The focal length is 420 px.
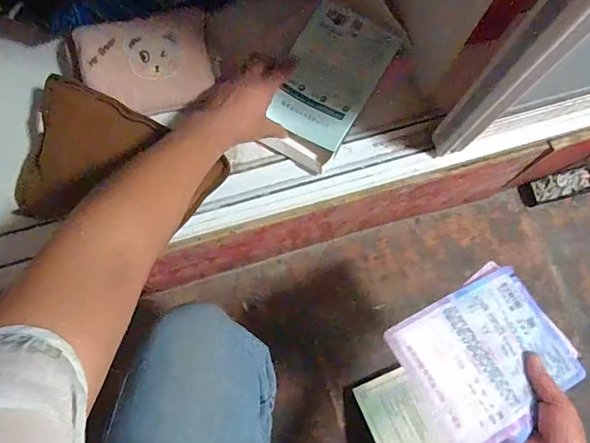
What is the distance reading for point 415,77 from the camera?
0.539 meters

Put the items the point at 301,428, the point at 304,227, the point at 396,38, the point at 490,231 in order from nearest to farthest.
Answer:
1. the point at 396,38
2. the point at 304,227
3. the point at 301,428
4. the point at 490,231

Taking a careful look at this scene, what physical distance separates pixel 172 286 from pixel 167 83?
32.2cm

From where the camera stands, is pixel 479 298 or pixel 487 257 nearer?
pixel 479 298

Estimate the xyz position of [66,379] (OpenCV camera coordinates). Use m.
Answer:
(-0.108, 0.075, 0.199)

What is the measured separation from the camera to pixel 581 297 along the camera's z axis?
73.0 cm

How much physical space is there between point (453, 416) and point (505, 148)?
355 millimetres

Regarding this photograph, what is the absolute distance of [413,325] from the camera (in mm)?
431

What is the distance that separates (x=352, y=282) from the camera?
0.729m

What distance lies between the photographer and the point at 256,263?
72.2 cm

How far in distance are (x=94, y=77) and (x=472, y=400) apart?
542 mm

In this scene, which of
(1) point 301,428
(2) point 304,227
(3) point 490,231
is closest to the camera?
(2) point 304,227

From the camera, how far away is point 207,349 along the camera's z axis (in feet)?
1.463

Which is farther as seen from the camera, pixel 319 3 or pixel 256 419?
pixel 319 3

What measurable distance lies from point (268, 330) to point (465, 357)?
37.9 centimetres

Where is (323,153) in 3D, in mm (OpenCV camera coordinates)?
(36, -86, 520)

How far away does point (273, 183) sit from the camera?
535mm

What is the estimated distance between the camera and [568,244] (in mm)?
748

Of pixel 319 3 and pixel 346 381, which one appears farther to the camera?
pixel 346 381

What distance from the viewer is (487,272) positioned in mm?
474

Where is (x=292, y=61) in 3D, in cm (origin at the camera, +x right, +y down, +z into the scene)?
(-0.4, -20.8, 54.0)

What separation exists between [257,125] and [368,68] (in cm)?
16.8

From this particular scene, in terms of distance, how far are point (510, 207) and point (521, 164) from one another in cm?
16.0
